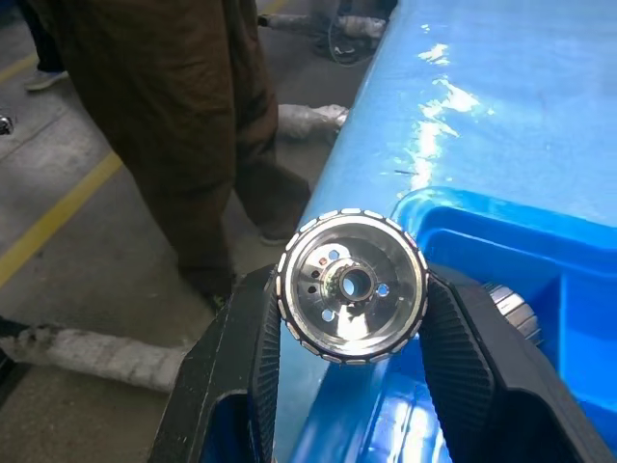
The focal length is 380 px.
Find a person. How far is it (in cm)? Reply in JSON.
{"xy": [183, 125], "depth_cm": 58.4}
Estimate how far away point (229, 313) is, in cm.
7.6
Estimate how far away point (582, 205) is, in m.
0.242
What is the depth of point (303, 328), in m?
0.088
